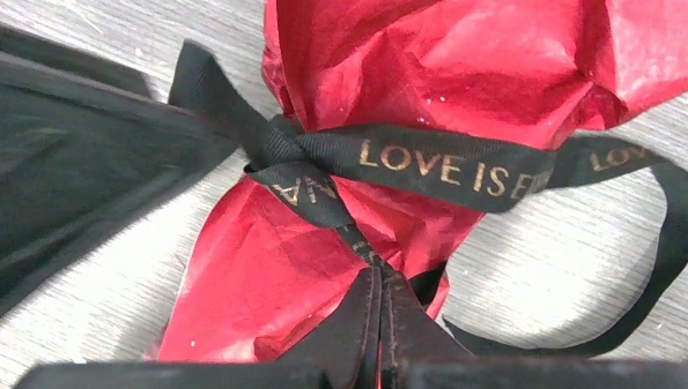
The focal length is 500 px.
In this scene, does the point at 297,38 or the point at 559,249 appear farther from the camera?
the point at 559,249

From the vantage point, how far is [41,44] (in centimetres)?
13.1

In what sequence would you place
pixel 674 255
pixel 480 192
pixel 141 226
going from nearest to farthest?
pixel 480 192, pixel 674 255, pixel 141 226

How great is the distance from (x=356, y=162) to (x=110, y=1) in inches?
8.15

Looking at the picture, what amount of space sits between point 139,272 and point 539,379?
0.993 feet

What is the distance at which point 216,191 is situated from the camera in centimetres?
28.8

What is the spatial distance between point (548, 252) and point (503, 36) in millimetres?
136

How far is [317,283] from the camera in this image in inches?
7.42

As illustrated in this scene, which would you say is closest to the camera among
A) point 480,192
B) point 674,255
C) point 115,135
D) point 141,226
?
point 115,135

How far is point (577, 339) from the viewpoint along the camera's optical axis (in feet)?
0.840

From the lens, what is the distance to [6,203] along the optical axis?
0.102 metres

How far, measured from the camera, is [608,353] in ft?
0.832

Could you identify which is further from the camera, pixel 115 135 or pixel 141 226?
pixel 141 226

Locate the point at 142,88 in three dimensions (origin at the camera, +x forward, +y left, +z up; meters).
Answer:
(0.146, 0.055, 0.029)

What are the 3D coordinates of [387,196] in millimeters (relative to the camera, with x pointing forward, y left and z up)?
(170, -15, -1)

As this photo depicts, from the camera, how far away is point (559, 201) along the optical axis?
25.3cm

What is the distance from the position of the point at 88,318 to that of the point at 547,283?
26.9 centimetres

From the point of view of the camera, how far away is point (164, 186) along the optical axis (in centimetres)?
12.4

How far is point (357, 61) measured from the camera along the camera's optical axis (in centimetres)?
17.4

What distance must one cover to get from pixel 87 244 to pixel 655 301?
0.261 metres

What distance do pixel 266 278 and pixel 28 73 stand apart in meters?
0.116

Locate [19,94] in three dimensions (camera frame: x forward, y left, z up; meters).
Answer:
(0.097, 0.059, 0.018)
